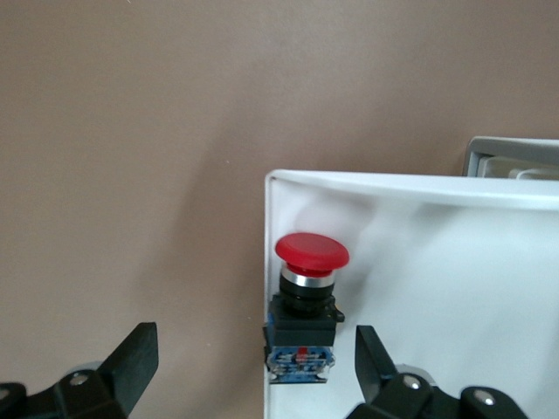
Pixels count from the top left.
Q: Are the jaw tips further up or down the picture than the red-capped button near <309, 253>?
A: down
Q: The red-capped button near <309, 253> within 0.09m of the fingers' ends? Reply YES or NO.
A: YES
